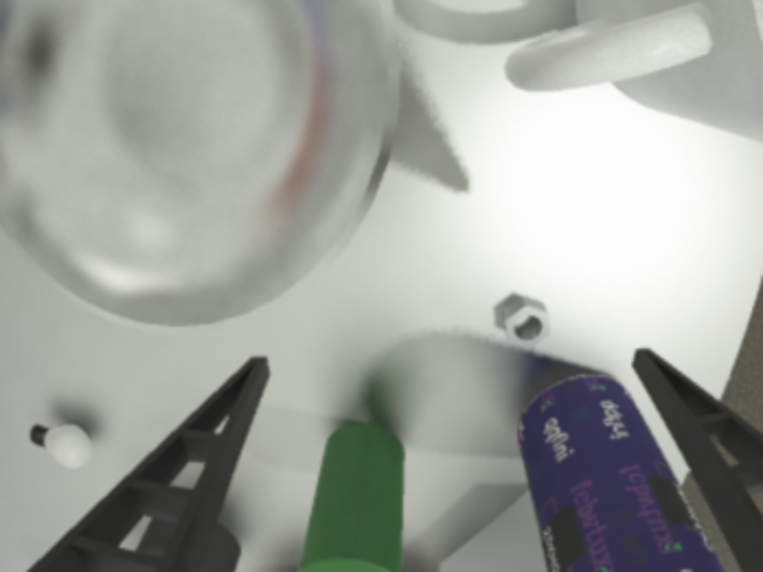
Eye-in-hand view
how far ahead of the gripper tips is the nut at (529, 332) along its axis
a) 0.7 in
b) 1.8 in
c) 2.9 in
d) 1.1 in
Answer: c)
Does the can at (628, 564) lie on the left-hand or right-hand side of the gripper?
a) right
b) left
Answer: a)
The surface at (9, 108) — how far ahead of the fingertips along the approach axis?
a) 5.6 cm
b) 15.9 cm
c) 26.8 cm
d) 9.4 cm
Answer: a)
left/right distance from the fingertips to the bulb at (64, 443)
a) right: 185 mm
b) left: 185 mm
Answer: b)
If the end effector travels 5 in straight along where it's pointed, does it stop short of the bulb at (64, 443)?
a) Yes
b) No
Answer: b)
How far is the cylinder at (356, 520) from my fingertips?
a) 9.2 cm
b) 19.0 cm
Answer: a)
